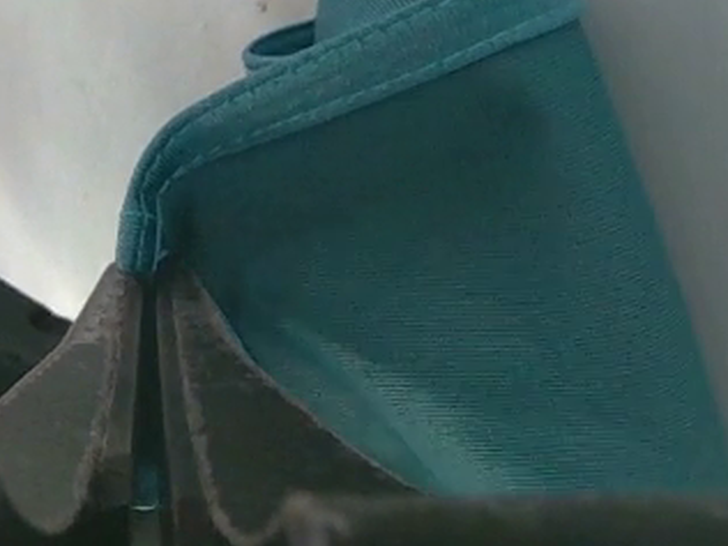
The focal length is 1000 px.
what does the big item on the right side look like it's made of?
woven fabric
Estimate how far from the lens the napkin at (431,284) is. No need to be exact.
15 cm
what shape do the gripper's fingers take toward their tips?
they taper to narrow tips that meet close together.
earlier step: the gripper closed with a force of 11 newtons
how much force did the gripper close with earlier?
11 newtons
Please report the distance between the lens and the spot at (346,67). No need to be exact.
14 cm
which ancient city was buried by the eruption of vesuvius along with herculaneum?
pompeii
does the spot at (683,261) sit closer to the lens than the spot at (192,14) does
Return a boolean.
True
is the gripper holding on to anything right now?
yes, it's pinching the hemmed edge of a teal cloth.
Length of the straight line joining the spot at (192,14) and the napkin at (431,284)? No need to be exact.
11 cm
